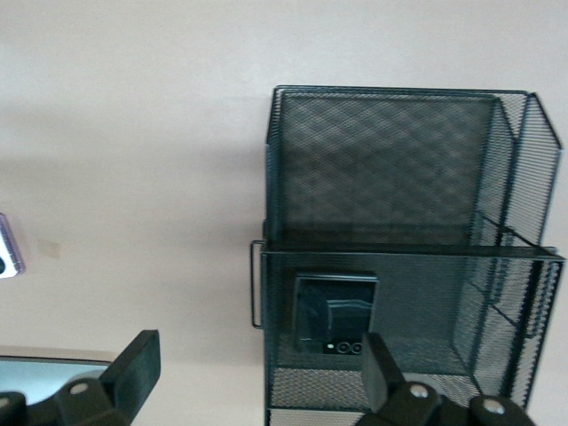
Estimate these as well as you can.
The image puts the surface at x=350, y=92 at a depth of 38.5 cm.
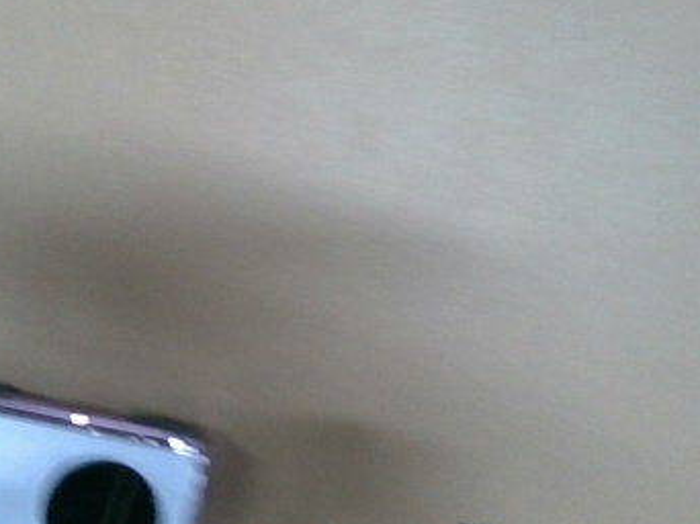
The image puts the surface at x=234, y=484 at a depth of 21.9 cm.
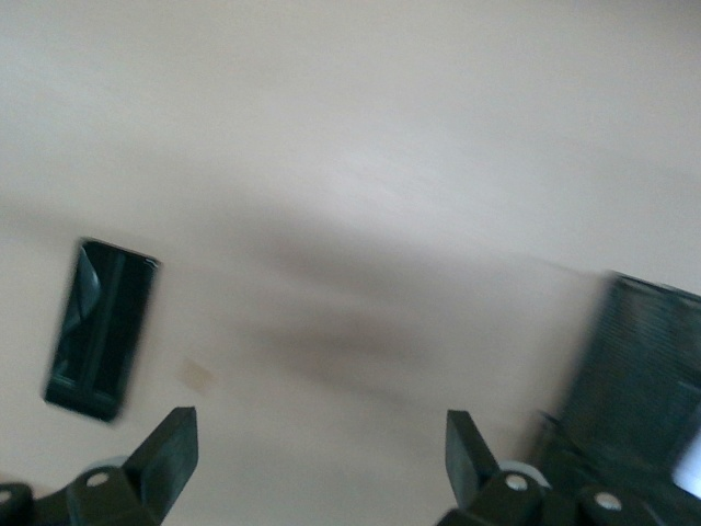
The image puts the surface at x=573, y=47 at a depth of 33.1 cm.
